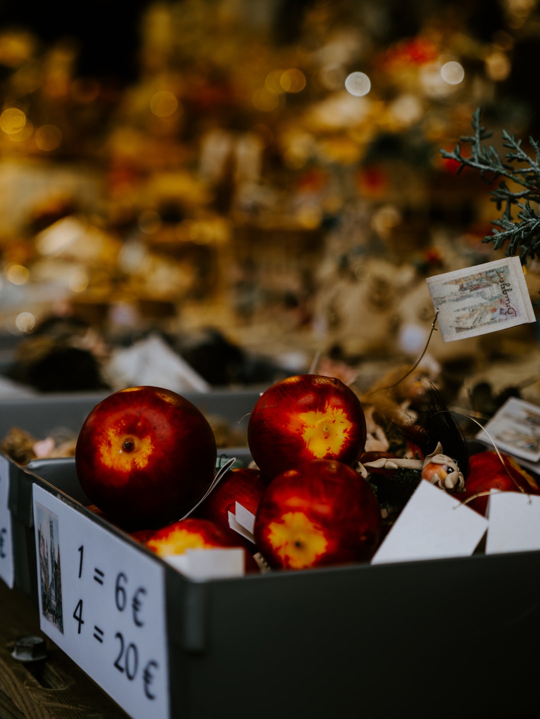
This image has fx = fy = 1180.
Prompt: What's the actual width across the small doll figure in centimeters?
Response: 2.1

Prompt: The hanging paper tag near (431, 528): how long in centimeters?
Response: 5.7

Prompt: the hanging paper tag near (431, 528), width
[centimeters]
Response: 3.8

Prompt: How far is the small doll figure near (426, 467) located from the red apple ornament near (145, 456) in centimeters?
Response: 15.3

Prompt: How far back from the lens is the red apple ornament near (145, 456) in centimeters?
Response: 62.1

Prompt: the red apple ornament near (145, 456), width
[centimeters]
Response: 7.4

